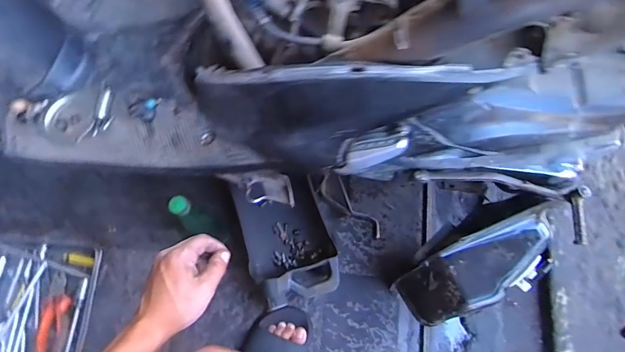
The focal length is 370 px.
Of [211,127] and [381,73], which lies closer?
[381,73]

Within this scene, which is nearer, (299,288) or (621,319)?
(299,288)

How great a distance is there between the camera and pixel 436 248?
1.893 ft

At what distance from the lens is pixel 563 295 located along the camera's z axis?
810 millimetres

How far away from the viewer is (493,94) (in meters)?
0.407

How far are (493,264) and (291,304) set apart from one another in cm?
40.0

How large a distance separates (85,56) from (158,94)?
0.519ft

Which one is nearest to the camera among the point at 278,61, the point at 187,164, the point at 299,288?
the point at 278,61

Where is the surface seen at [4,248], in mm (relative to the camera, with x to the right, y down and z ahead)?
(-628, 147, 748)

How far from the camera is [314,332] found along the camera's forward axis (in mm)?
740

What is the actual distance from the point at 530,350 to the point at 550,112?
61.1 cm

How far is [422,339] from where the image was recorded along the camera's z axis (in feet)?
2.540

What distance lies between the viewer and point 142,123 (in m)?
0.591

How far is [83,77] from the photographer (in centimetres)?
62.4

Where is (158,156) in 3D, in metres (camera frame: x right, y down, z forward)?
(-0.237, -0.029, 0.564)

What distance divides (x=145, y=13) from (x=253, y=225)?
1.521ft

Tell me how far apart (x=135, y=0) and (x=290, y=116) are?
475 millimetres

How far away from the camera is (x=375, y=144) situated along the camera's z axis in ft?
1.372

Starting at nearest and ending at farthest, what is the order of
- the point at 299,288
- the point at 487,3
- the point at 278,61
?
the point at 487,3, the point at 278,61, the point at 299,288

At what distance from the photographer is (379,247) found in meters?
0.810

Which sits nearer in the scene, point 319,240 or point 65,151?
point 65,151

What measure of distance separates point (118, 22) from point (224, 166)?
388 millimetres

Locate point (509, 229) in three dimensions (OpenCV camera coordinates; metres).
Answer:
(0.320, 0.087, 0.594)
